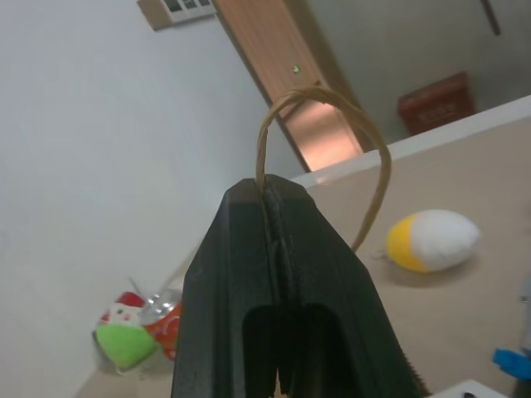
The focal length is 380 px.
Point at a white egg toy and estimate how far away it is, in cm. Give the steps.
Location: (432, 240)
Edge pixels: (433, 210), (433, 271)
Size in pixels = 271 - 210 = 61 px
Physical size ≈ 6.2 cm
Distance = focal length × physical size / size in pixels = 380 × 6.2 / 61 = 38.6 cm
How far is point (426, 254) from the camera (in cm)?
37.8
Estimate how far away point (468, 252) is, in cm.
37.3
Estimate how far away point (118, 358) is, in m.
0.538
